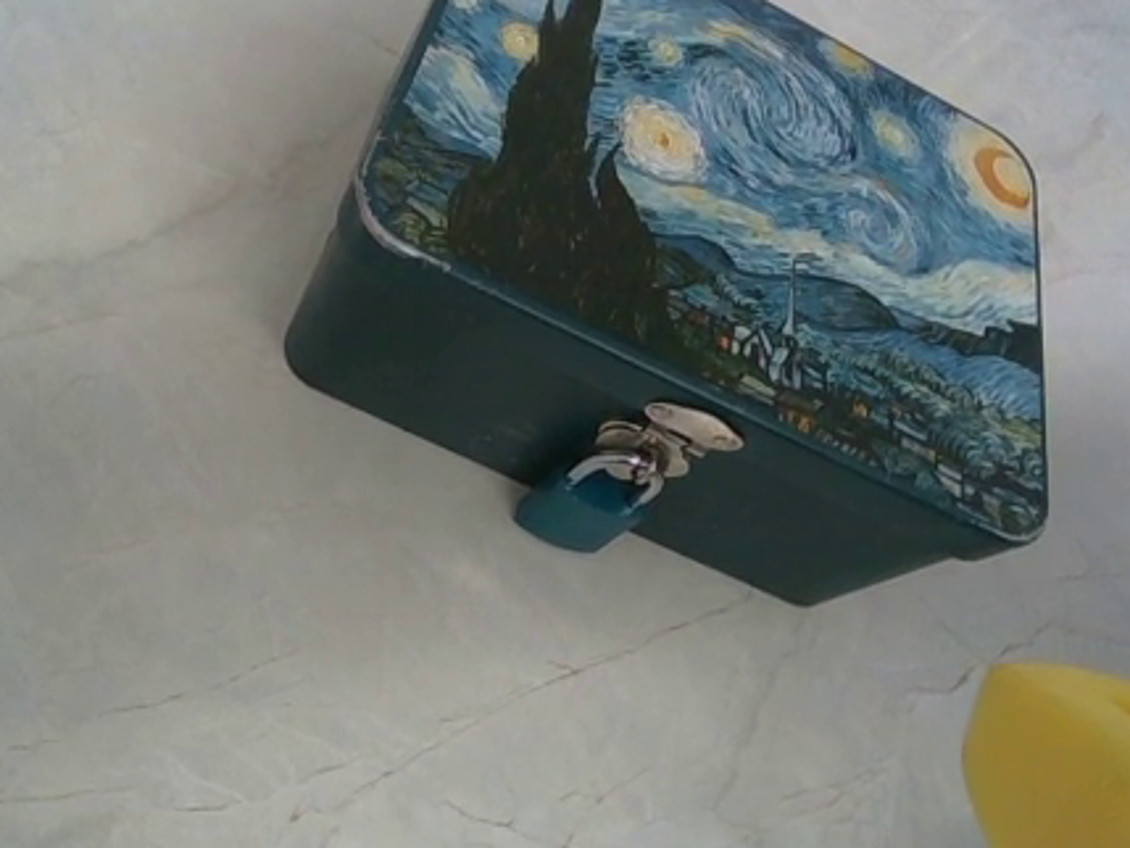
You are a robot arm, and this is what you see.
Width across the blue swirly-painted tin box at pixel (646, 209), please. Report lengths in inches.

6.8 inches

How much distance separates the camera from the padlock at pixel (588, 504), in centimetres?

25.0 centimetres

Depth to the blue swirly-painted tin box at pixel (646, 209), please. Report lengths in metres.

0.229 metres

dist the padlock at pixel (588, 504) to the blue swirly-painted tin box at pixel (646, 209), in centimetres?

7.2 centimetres

